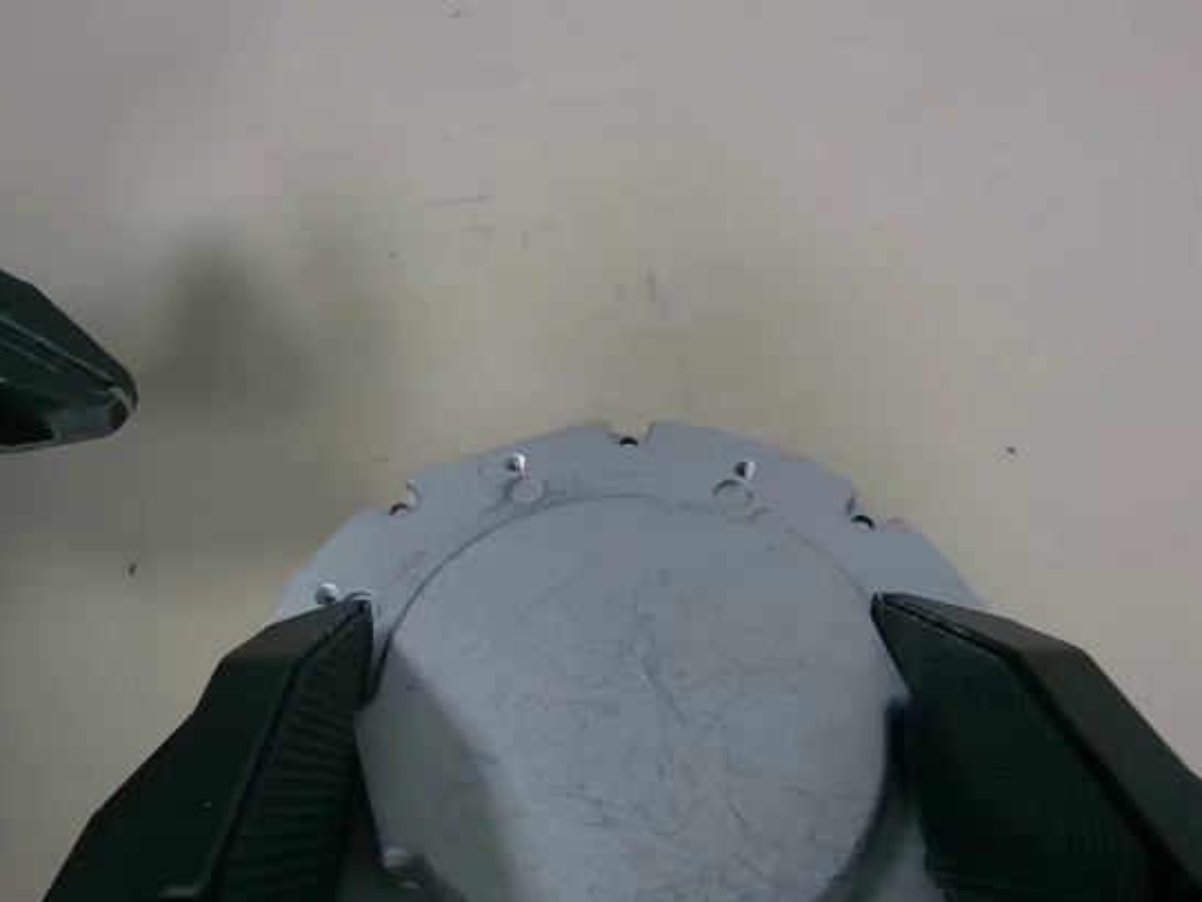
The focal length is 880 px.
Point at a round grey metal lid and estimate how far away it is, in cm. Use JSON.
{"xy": [623, 732], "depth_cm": 8.9}
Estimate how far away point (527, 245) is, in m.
0.185
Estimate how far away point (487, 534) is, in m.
0.102
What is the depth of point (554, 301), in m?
0.177
